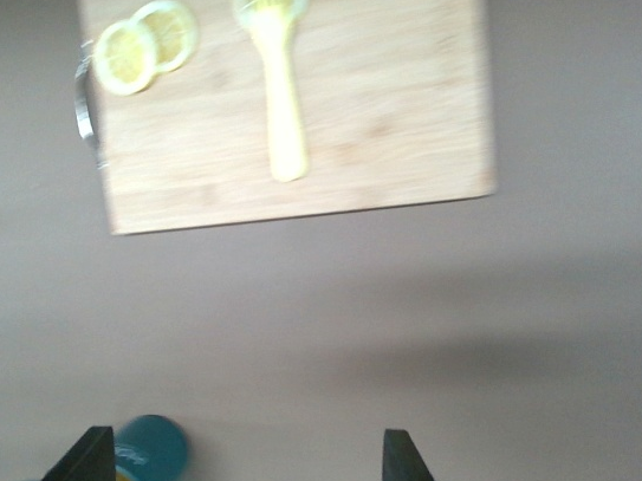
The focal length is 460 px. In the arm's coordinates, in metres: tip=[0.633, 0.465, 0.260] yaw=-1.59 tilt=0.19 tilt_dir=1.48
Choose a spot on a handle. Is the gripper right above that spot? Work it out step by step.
Handle: pixel (287, 151)
Going straight down, the gripper lands at: (323, 309)
Gap right in the picture ≈ -0.028 m
Gap up in the picture ≈ 0.137 m
Picture right, in the arm's axes = (cos(yaw), sin(yaw)) = (cos(-1.59), sin(-1.59)) = (-0.019, -1.000)
Picture up, in the arm's axes = (-sin(yaw), cos(yaw)) = (1.000, -0.019)
Move = gap right × picture right + gap up × picture up = -0.028 × (-0.019, -1.000) + 0.137 × (1.000, -0.019) = (0.138, 0.025) m
Goal = tip + move = (0.633, 0.465) + (0.138, 0.025) = (0.771, 0.490) m
Distance to move = √(0.138² + 0.025²) = 0.140 m
Lined up (within 0.02 m)? 0.140 ≥ 0.02, so no
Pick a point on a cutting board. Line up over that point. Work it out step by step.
Cutting board: pixel (390, 60)
Going straight down, the gripper lands at: (323, 309)
Gap right in the picture ≈ 0.056 m
Gap up in the picture ≈ 0.207 m
Picture right, in the arm's axes = (cos(yaw), sin(yaw)) = (cos(-1.59), sin(-1.59)) = (-0.019, -1.000)
Picture up, in the arm's axes = (-sin(yaw), cos(yaw)) = (1.000, -0.019)
Move = gap right × picture right + gap up × picture up = 0.056 × (-0.019, -1.000) + 0.207 × (1.000, -0.019) = (0.206, -0.060) m
Goal = tip + move = (0.633, 0.465) + (0.206, -0.060) = (0.839, 0.405) m
Distance to move = √(0.206² + (-0.060)²) = 0.215 m
Lined up already (within 0.02 m)? 0.215 ≥ 0.02, so no
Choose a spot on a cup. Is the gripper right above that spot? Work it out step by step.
Cup: pixel (151, 444)
Going straight down, the gripper lands at: (323, 309)
Gap right in the picture ≈ -0.154 m
Gap up in the picture ≈ -0.123 m
Picture right, in the arm's axes = (cos(yaw), sin(yaw)) = (cos(-1.59), sin(-1.59)) = (-0.019, -1.000)
Picture up, in the arm's axes = (-sin(yaw), cos(yaw)) = (1.000, -0.019)
Move = gap right × picture right + gap up × picture up = -0.154 × (-0.019, -1.000) + (-0.123) × (1.000, -0.019) = (-0.120, 0.156) m
Goal = tip + move = (0.633, 0.465) + (-0.120, 0.156) = (0.513, 0.621) m
Distance to move = √((-0.120)² + 0.156²) = 0.197 m
Lined up (within 0.02 m)? 0.197 ≥ 0.02, so no
